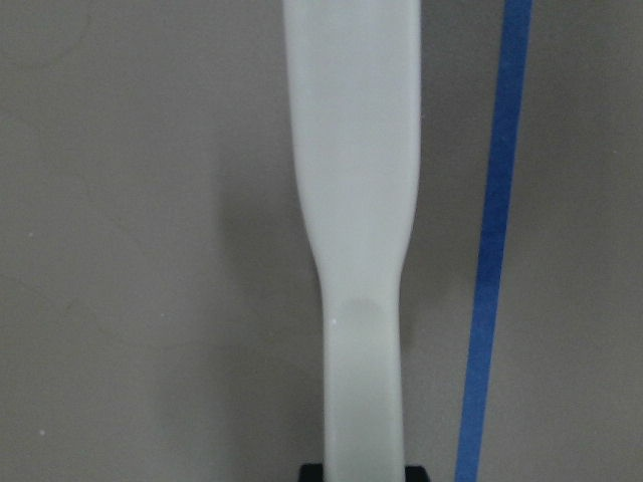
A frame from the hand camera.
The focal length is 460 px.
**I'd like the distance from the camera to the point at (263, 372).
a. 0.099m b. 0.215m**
b

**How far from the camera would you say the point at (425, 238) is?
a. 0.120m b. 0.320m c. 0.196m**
c

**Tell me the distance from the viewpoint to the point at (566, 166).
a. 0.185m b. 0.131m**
a

